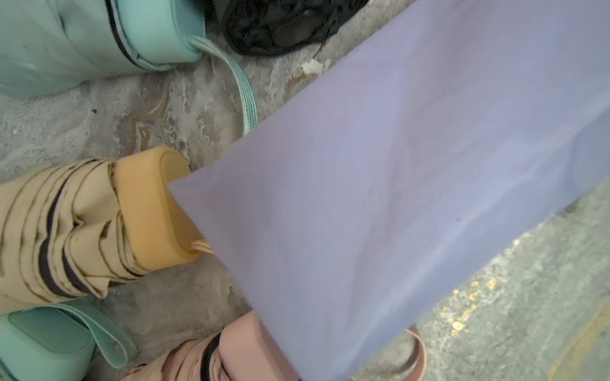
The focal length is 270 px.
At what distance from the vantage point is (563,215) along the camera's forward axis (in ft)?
0.339

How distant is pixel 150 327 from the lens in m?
0.157

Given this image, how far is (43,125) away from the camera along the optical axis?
171 mm

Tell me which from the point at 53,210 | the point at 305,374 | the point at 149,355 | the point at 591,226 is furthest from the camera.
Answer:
the point at 149,355

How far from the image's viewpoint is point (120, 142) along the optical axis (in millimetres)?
158

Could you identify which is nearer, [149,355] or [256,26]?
[256,26]

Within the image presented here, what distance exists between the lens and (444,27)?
11.1 centimetres

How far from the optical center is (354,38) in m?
0.125

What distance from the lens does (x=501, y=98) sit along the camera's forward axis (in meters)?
0.101

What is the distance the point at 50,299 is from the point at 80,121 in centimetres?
9.1

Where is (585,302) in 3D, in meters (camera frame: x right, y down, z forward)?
(0.117, 0.044, 0.101)

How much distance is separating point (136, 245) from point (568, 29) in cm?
19.0

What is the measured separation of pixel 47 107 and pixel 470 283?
0.804 ft

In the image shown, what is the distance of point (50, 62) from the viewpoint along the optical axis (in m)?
0.135

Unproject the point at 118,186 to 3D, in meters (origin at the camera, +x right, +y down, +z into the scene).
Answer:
(-0.082, -0.001, 0.124)

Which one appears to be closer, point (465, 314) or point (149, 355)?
point (465, 314)

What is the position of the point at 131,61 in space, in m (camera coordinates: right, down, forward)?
(-0.076, -0.053, 0.128)

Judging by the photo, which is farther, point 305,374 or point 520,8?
point 520,8

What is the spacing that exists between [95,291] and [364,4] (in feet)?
0.554

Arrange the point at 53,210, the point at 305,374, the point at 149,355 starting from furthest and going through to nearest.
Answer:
the point at 149,355, the point at 53,210, the point at 305,374

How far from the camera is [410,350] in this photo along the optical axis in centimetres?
12.0

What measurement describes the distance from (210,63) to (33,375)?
7.22 inches

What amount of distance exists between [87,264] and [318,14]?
0.457 feet
